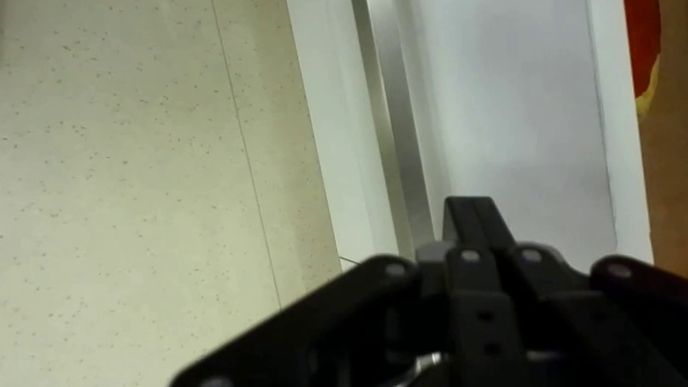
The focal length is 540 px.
I wonder if the pale floor at 78,165 is further away from the camera than the paddle at 639,3. Write 1 for yes and 0 for no. Answer: 1
distance from camera to the spot at pixel 349,205? A rough figure will do. Answer: approx. 973 mm
distance camera the spot at pixel 542,365
A rough figure will do. Answer: approx. 94 mm
